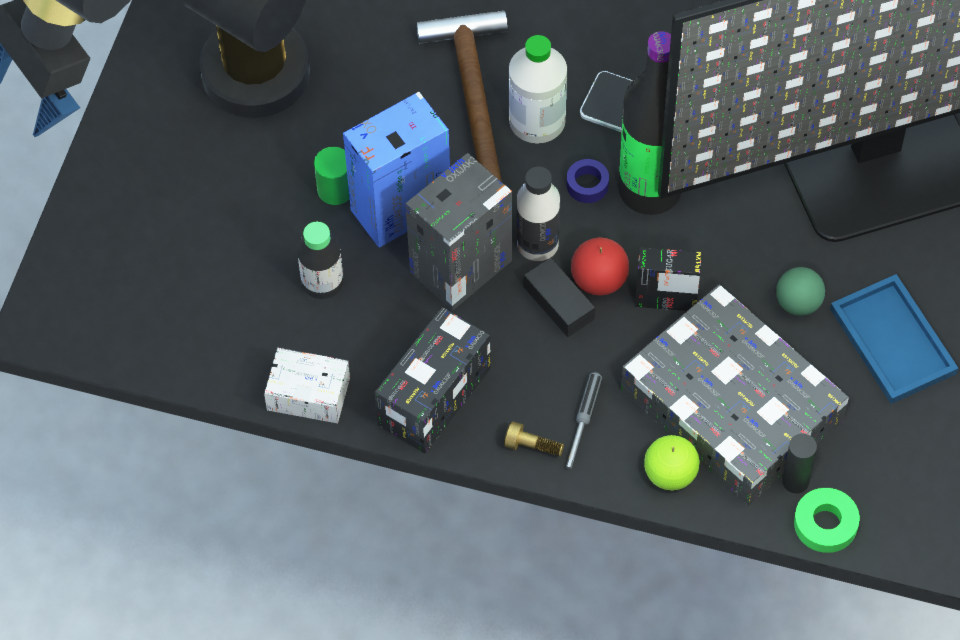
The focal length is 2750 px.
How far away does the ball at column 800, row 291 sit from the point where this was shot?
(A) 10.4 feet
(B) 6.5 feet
A
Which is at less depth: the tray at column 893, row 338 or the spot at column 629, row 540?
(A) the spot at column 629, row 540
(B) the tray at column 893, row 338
B
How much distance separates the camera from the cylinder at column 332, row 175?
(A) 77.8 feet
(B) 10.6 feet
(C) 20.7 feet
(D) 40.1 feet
B
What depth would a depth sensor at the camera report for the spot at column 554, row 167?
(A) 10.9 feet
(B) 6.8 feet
A
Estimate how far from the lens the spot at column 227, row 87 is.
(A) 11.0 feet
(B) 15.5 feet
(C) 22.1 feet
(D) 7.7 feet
A
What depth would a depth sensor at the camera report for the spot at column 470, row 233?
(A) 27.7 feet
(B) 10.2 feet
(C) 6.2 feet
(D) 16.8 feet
B
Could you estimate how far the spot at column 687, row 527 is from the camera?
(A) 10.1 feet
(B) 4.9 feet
A
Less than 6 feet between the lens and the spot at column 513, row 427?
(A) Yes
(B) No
B
